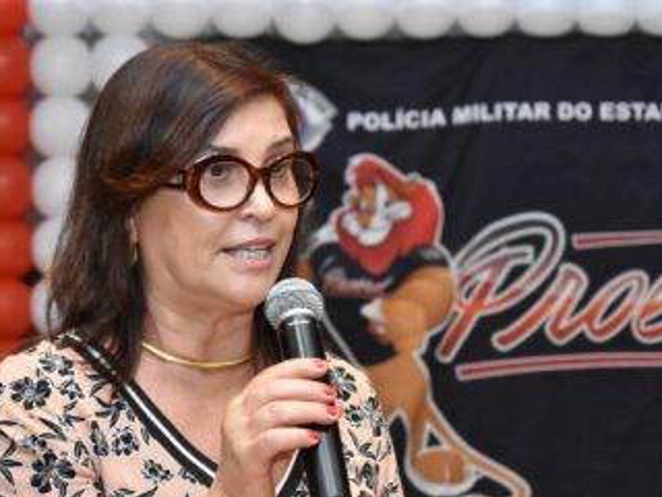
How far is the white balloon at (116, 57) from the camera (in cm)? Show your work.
Endpoints: (93, 84), (142, 38)
Real size ≈ 11.9 cm
Size in pixels = √((142 - 93)² + (84 - 38)²) = 67 px
Focal length ≈ 2600 px
Distance from the camera = focal length × real size / size in pixels = 2600 × 11.9 / 67 = 461.8 cm
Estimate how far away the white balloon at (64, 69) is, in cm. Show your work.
Endpoints: (30, 65), (91, 65)
Real size ≈ 13.2 cm
Size in pixels = 91 - 30 = 61 px
Distance from the camera = focal length × real size / size in pixels = 2600 × 13.2 / 61 = 562.6 cm
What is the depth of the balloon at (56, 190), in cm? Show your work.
Endpoints: (53, 157), (53, 217)
Real size ≈ 9.3 cm
Size in pixels = 217 - 157 = 60 px
Distance from the camera = focal length × real size / size in pixels = 2600 × 9.3 / 60 = 403.0 cm
